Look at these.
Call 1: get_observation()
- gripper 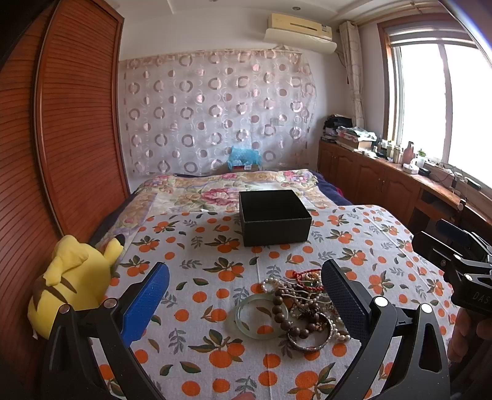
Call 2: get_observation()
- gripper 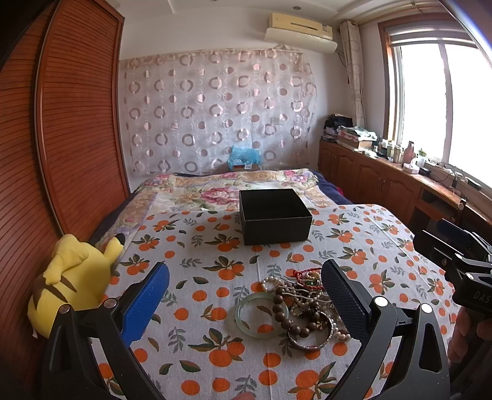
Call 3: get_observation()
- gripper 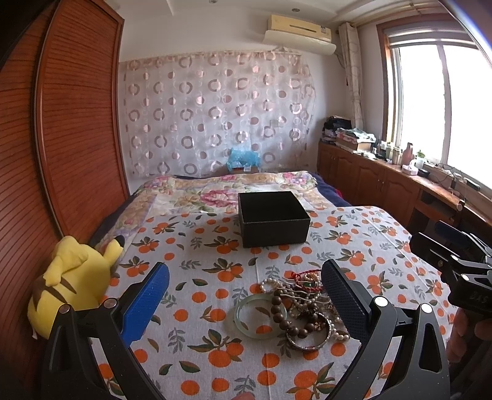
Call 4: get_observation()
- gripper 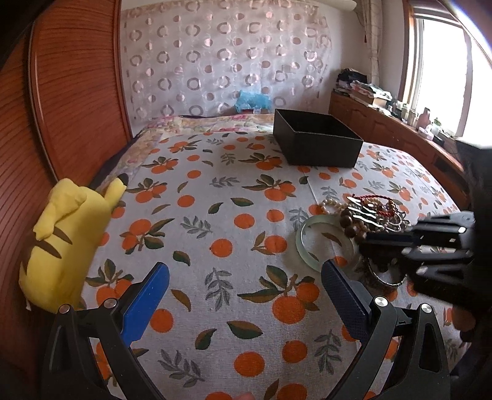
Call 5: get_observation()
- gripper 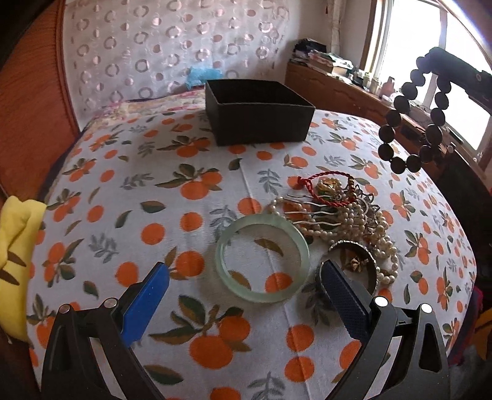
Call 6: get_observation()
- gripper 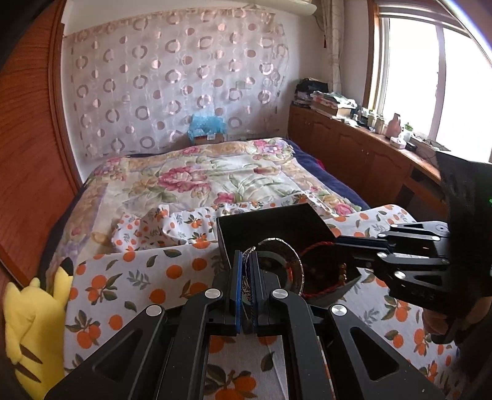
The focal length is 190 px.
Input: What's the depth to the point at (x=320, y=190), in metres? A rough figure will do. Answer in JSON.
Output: {"value_m": 0.9}
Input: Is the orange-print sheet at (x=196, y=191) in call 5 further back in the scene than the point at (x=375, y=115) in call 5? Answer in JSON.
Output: {"value": false}
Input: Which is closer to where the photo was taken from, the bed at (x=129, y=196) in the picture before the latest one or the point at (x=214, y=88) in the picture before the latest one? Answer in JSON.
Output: {"value": "bed at (x=129, y=196) in the picture before the latest one"}
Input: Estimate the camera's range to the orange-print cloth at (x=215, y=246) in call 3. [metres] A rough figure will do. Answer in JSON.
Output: {"value_m": 0.4}
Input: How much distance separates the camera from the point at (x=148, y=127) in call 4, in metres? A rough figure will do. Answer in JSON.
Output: {"value_m": 1.1}
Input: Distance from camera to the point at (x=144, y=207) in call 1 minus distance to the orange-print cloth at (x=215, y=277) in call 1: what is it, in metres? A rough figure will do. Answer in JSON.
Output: {"value_m": 0.7}
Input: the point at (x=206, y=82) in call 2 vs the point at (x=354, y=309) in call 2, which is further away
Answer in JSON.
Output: {"value": "point at (x=206, y=82) in call 2"}
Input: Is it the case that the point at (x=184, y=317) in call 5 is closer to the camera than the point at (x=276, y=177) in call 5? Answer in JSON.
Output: {"value": true}
